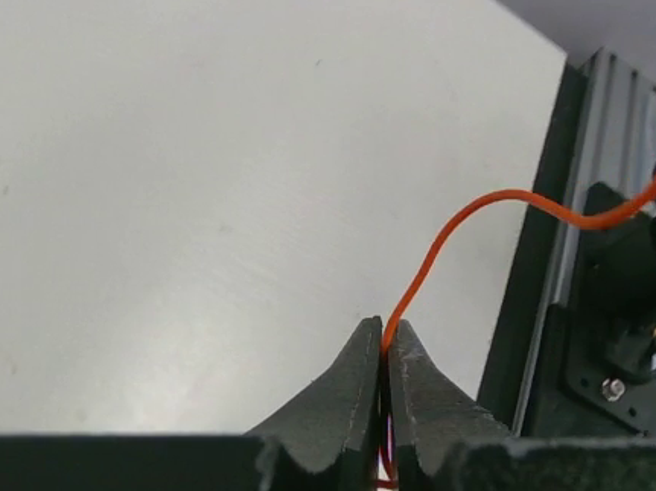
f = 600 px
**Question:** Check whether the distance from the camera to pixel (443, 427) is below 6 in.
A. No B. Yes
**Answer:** B.

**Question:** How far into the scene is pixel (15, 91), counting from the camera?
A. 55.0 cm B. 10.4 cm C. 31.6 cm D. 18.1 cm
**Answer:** C.

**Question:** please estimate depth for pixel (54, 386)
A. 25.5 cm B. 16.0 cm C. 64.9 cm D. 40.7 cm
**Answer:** A.

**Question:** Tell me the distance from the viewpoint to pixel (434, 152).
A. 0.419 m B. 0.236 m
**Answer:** A.

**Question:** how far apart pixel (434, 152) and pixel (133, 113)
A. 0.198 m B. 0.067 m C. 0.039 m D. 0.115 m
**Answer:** A.

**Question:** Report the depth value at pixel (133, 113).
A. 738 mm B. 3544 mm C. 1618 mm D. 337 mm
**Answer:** D.

